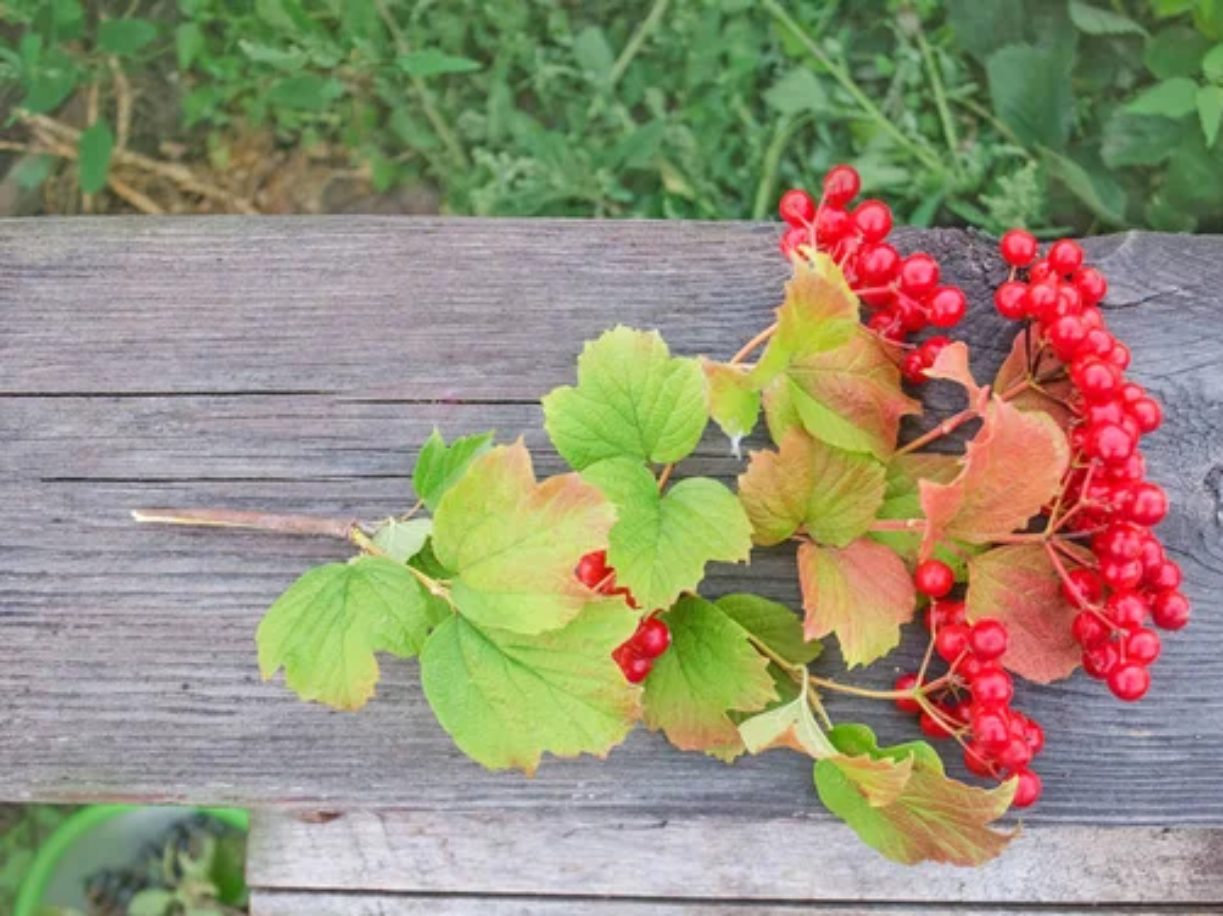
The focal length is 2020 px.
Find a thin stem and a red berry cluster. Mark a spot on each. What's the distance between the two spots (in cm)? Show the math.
Thin stem: at (249, 522), depth ≈ 57.3 cm
Red berry cluster: at (1097, 464), depth ≈ 53.5 cm
Gap across the image ≈ 23.4 cm
Depth gap = 57.3 − 53.5 = 3.8 cm
Total distance = √(gap across the image² + depth gap²) = √(23.4² + 3.8²) = 23.7 cm
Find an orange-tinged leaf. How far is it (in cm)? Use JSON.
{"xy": [517, 542], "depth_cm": 51.3}
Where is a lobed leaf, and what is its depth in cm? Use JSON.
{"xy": [532, 688], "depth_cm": 52.1}
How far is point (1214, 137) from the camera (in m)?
0.752
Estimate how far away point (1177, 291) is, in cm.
59.3
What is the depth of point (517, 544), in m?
0.513
